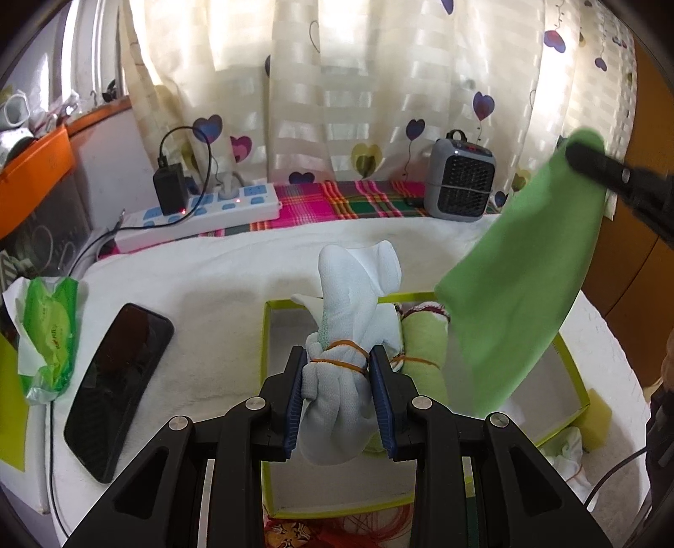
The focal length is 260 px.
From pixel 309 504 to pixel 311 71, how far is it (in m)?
0.46

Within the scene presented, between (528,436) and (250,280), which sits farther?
(250,280)

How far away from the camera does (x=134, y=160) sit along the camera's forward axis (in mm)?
294

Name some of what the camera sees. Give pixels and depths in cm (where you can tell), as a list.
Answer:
- black phone [120,388]
- curtain [358,84]: 31.9 cm
- box [569,367]
- green roll [423,350]: 15.6 cm
- white towel [219,295]: 22.9 cm
- tissue pack [51,337]

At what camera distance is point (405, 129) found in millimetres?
379

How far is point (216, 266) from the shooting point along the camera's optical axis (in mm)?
257

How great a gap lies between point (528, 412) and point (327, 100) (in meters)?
0.47

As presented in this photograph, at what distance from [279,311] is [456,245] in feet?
0.85

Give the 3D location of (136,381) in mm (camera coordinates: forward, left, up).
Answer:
(148, 155, -74)

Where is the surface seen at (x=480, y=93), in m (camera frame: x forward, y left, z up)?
(0.349, -0.286, 0.382)

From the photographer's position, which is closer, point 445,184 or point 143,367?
point 143,367

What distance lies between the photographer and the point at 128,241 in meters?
0.27

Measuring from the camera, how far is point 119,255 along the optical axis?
24.8cm

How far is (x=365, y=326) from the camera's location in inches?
4.69

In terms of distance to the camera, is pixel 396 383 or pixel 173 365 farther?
pixel 173 365

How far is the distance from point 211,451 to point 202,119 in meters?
0.38

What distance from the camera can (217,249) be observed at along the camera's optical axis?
0.907 ft

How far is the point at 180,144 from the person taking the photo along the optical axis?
0.974 feet
